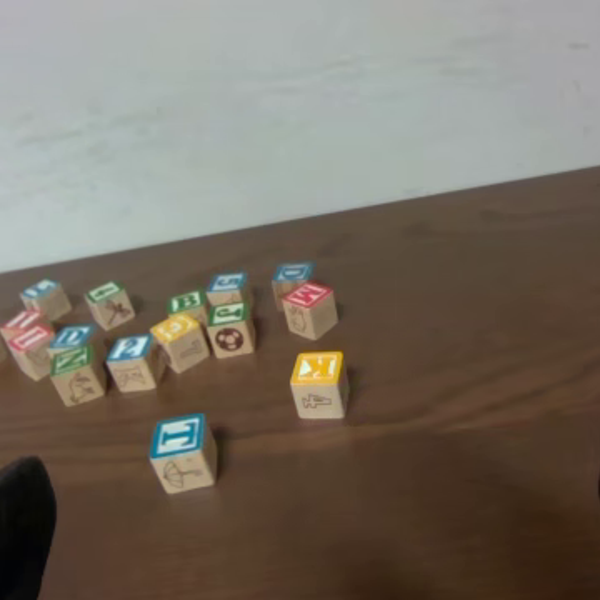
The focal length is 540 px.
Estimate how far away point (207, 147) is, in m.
0.578
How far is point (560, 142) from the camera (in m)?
0.583
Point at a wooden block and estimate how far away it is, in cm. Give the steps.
Position in the image: (177, 332)
Edge pixels: (170, 317), (194, 365)
Span in the image = sqrt((194 - 170)**2 + (365 - 317)**2) = 54 px
Physical span ~ 4.1 cm
Distance = focal length * physical span / span in the image = 540 * 4.1 / 54 = 41.0 cm
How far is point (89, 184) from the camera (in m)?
0.596
